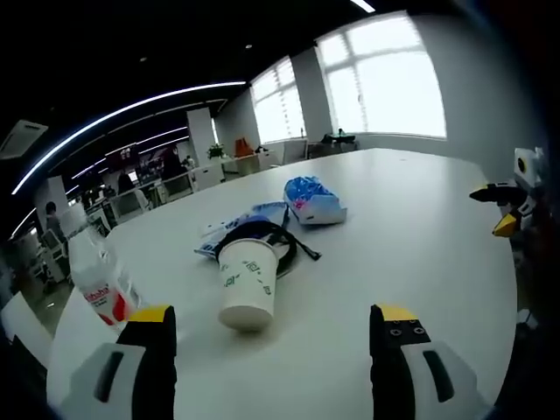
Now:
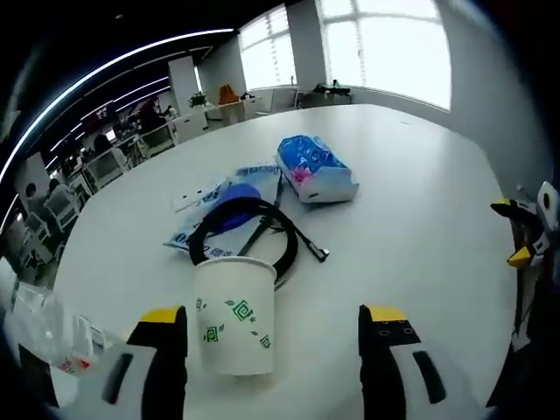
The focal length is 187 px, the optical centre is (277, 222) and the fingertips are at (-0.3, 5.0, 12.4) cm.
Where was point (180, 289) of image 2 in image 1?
[203, 283]
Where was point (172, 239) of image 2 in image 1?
[201, 248]
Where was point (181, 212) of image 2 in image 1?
[207, 236]
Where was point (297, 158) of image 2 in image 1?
[298, 193]
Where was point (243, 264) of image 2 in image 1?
[255, 244]
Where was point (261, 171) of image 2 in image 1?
[271, 206]
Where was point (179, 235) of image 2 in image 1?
[207, 246]
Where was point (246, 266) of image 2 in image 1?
[257, 245]
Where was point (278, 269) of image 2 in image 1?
[280, 262]
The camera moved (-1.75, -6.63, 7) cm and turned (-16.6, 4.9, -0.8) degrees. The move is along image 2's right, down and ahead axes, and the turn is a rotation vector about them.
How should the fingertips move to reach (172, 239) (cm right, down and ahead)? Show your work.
In image 1: (201, 248)
Lens distortion: large, but it mostly cancels out here
Without the rotation = (201, 248) rotated by (16.6, -4.9, 0.8) degrees = (181, 192)
Disparity in y = 192 - 239 = -47 px
Pixels from centre = 192 - 222 = -30 px
Depth = (focal length × move down - pixels from centre × move ahead) / disparity = (187 × (-6.63) - (-30) × 7) / (-47) = (-1239.81 - (-210)) / (-47) = -1029.81 / (-47) = 21.9 cm
Right of the camera ≈ -13.9 cm
Down from the camera ≈ 2.2 cm
From the fingertips = (right, down, depth) - fingertips = (-13.9, 2.2, 21.9) - (-0.3, 5.0, 12.4) = (-13.6, -2.8, 9.5) cm
If I closed now, would that point be between the fingertips? no
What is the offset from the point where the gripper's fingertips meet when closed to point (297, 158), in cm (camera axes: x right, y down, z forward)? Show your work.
In image 1: (298, 193)
Lens distortion: small
Without the rotation = (298, 193) rotated by (16.6, -4.9, 0.8) degrees = (284, 134)
Disparity in y = 134 - 158 = -24 px
Pixels from centre = 134 - 222 = -88 px
Depth = (focal length × move down - pixels from centre × move ahead) / disparity = (187 × (-6.63) - (-88) × 7) / (-24) = (-1239.81 - (-616)) / (-24) = -623.81 / (-24) = 26.0 cm
Right of the camera ≈ 3.0 cm
Down from the camera ≈ -9.3 cm
From the fingertips = (right, down, depth) - fingertips = (3.0, -9.3, 26.0) - (-0.3, 5.0, 12.4) = (3.3, -14.3, 13.6) cm
If I closed now, would that point be between the fingertips? no
